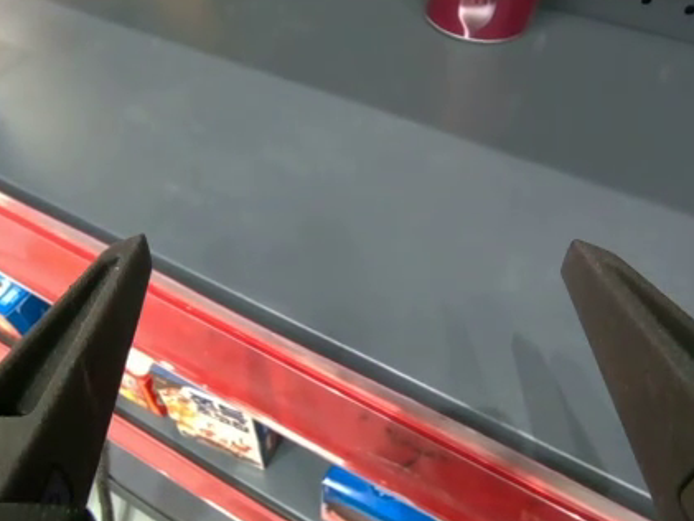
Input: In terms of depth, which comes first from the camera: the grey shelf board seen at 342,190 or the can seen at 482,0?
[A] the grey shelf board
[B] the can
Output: A
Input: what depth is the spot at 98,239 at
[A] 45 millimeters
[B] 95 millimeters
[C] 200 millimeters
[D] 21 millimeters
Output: C
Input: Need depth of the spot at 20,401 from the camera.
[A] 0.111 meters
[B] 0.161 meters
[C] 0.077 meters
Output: C
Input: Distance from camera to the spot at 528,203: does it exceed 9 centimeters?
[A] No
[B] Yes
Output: B
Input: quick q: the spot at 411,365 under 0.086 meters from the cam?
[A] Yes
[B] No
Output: B
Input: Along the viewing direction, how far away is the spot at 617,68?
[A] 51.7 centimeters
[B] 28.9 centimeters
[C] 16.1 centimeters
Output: B
